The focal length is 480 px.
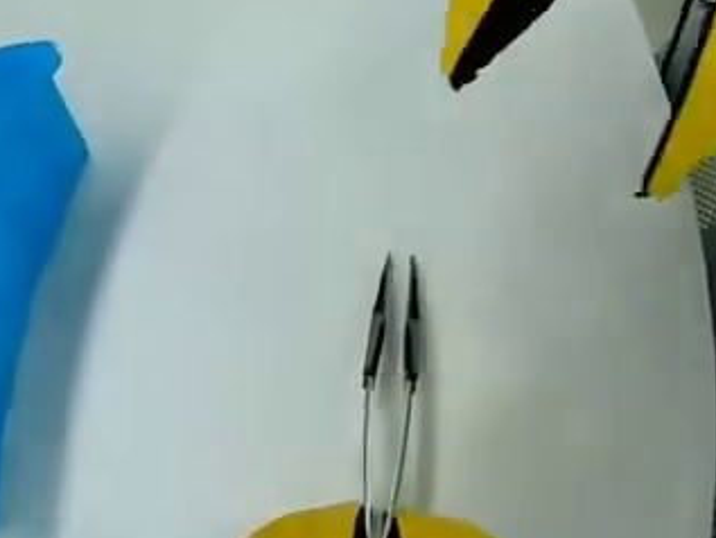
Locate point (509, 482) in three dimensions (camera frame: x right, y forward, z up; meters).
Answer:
(0.045, 0.127, -0.064)

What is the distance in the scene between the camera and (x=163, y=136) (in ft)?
0.57

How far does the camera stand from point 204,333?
143 mm

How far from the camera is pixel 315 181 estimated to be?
16.7 centimetres

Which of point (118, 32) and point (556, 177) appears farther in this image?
point (118, 32)

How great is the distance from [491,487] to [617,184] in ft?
0.43

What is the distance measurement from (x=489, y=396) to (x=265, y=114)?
13.3cm

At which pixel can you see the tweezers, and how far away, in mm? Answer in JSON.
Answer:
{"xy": [414, 342], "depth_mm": 139}

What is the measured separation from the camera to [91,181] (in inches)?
6.48

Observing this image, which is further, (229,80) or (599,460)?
(229,80)

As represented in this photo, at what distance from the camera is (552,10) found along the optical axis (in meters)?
0.23

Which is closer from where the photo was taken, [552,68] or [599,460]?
[599,460]

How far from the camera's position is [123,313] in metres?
0.14

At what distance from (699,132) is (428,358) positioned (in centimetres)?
9.9

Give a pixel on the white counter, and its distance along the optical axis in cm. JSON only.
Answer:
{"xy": [267, 96], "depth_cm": 18.4}

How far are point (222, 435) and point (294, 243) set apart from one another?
66mm

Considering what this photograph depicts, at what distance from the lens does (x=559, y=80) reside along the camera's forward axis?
0.652 ft

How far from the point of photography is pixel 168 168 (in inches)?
6.61

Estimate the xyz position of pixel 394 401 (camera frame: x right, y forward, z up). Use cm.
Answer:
(1.1, 13.7, -3.9)
